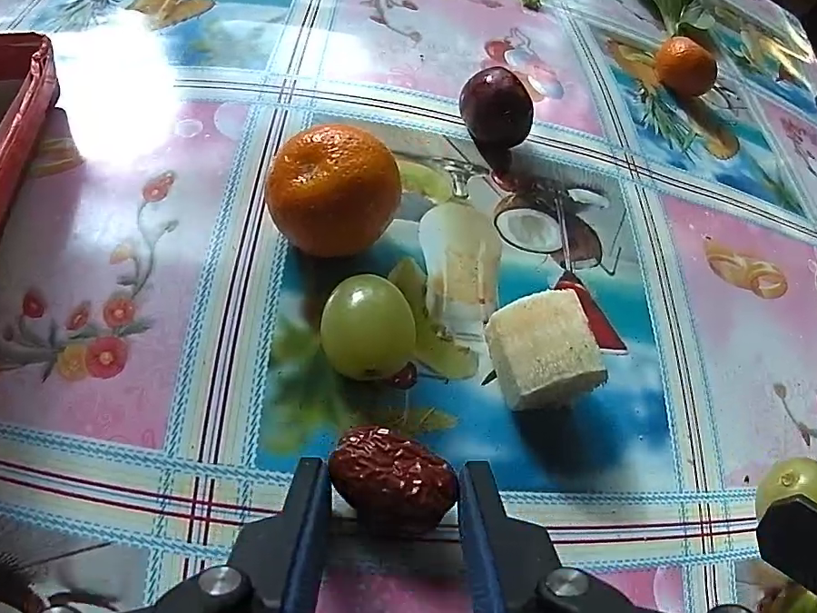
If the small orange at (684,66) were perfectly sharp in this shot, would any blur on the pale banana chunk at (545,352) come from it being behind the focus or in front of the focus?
in front of the focus
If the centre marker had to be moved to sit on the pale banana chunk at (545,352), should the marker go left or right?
right
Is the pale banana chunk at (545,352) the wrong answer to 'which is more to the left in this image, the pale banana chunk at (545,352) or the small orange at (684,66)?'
no
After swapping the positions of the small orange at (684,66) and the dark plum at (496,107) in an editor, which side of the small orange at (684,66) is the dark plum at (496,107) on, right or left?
right
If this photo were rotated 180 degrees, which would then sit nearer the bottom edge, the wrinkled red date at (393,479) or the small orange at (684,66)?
the small orange
